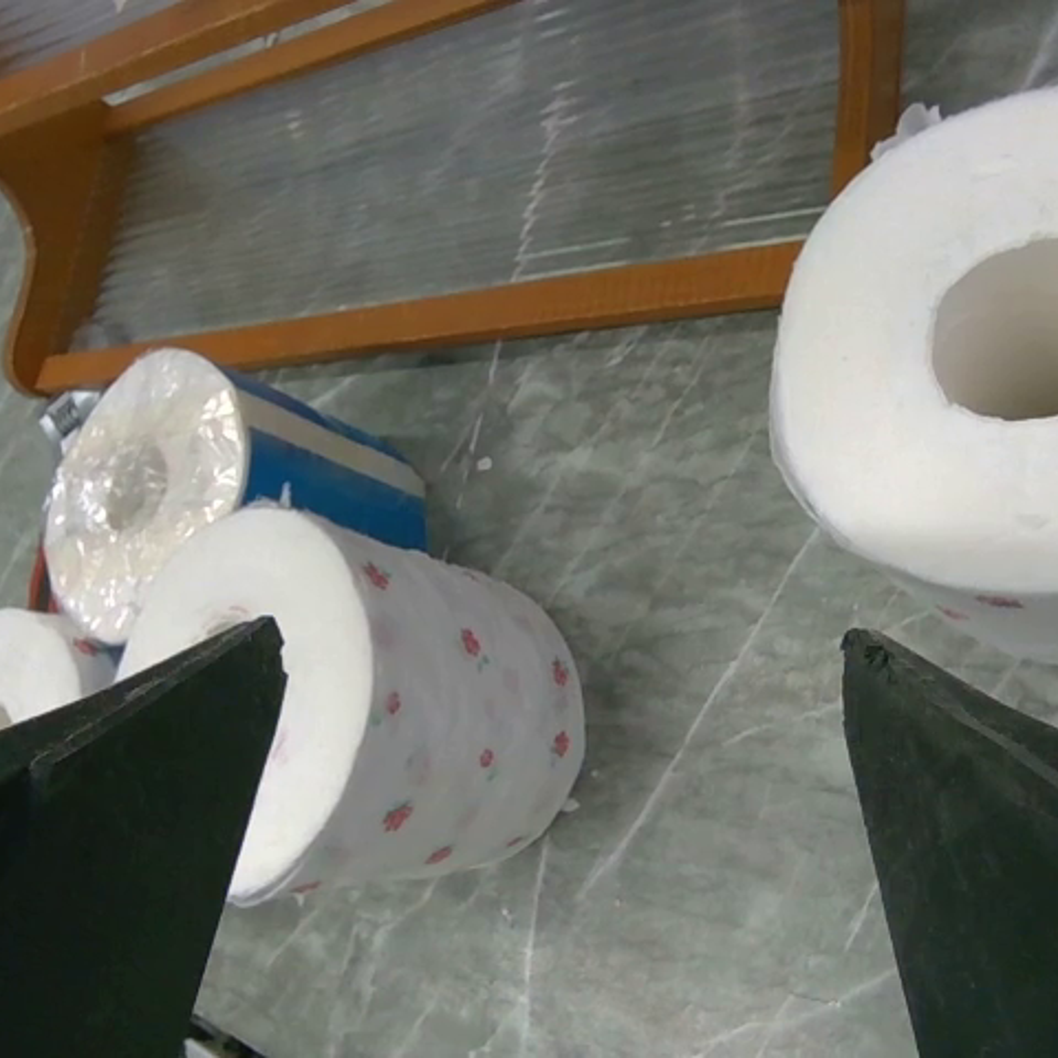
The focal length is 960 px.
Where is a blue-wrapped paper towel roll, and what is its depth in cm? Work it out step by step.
Pixel: (199, 441)
Edge pixels: (46, 526), (355, 428)
Size in pixels = sqrt((355 - 46)**2 + (526 - 428)**2) = 324 px
True size ~ 12.3 cm
Distance = focal length * true size / size in pixels = 960 * 12.3 / 324 = 36.4 cm
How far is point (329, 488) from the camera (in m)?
0.353
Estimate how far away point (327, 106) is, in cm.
51.4
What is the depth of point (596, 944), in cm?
32.7
